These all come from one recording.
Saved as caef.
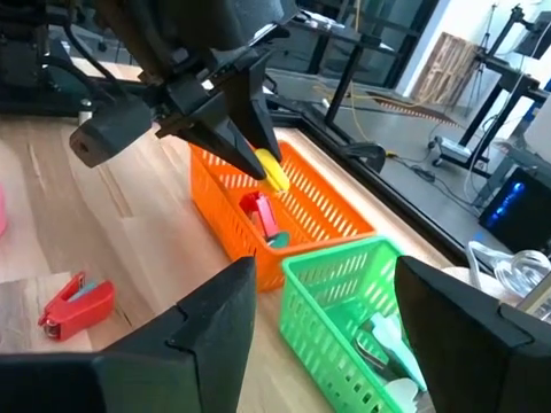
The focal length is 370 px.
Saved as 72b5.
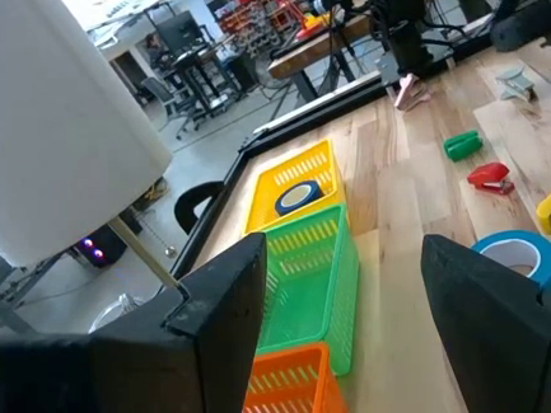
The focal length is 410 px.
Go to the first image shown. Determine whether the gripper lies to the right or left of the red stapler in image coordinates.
right
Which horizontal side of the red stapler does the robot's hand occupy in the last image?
left
